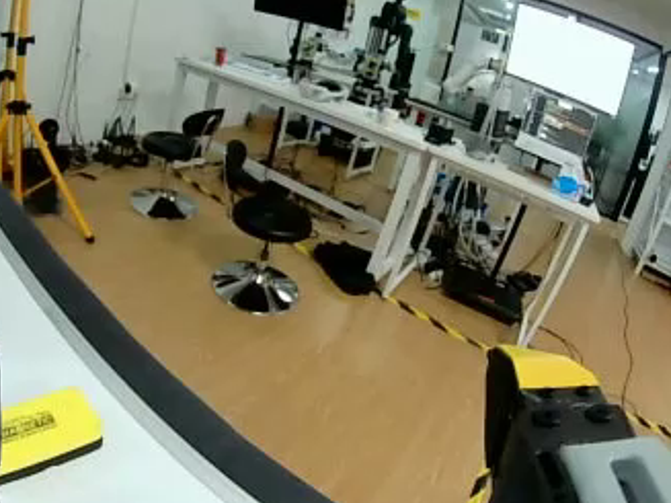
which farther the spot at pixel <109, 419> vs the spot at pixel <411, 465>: The spot at pixel <411, 465>
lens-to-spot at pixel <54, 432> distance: 0.8 feet
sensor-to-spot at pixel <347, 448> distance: 4.2 feet
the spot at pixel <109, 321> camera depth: 1.3 feet
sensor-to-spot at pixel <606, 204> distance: 16.6 feet
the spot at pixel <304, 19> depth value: 7.4 feet
